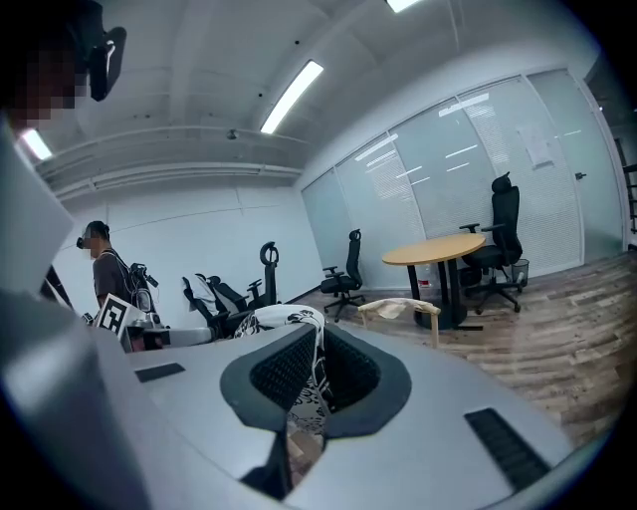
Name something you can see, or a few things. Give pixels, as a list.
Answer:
- glass wall (469, 149)

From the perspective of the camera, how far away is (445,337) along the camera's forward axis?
97.2cm

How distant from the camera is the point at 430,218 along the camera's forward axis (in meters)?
1.699

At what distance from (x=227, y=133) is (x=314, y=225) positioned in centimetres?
239.1

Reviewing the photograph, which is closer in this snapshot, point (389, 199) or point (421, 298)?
point (421, 298)

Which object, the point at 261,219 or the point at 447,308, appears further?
the point at 261,219

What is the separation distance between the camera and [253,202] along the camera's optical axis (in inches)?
115.41

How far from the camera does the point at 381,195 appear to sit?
2.124 metres

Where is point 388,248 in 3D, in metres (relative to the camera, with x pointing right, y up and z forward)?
(1.086, 0.049, 2.254)

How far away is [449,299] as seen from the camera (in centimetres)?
142.3

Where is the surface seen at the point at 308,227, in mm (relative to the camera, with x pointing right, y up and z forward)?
(-278, 578, 3585)

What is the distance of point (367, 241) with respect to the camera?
2.504 metres

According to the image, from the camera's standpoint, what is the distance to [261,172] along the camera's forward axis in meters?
2.676

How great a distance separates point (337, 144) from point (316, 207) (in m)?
1.341

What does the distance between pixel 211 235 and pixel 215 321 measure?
1.641 metres

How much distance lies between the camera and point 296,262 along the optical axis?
3.281 meters

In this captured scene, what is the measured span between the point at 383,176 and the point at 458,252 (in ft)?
5.385

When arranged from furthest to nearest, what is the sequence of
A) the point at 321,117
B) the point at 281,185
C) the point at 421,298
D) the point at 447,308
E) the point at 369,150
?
1. the point at 281,185
2. the point at 321,117
3. the point at 369,150
4. the point at 421,298
5. the point at 447,308
